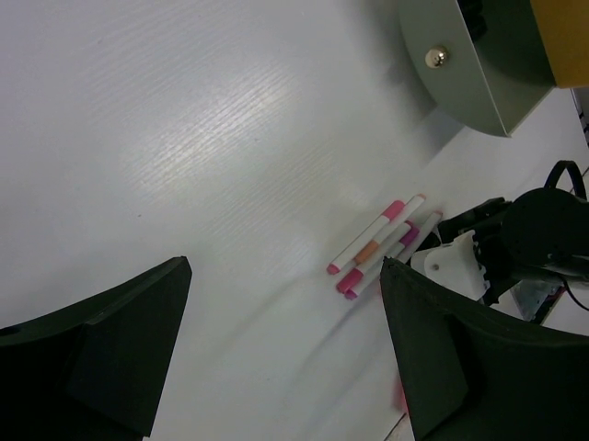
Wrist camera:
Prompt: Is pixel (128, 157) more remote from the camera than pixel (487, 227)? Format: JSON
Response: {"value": false}

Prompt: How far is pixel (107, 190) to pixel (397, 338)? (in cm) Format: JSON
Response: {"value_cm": 25.4}

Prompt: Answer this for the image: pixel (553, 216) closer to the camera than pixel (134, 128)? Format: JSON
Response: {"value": true}

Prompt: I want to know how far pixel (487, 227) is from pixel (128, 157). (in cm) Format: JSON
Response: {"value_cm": 32.6}

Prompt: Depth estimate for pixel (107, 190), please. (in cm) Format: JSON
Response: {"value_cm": 28.5}

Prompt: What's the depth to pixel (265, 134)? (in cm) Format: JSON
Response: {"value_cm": 34.6}

